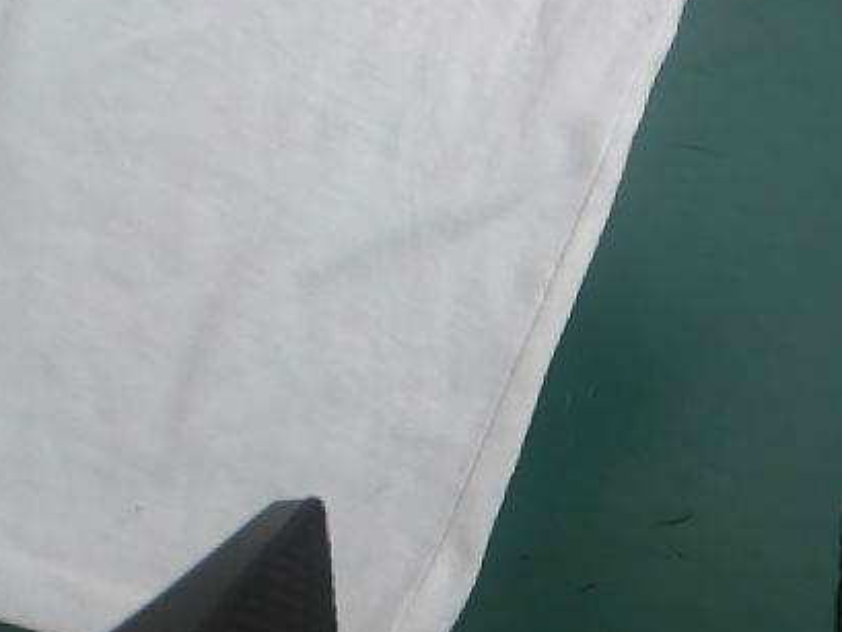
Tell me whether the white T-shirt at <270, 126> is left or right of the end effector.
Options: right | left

left

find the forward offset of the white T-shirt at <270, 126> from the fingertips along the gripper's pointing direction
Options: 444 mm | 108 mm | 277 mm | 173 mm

173 mm

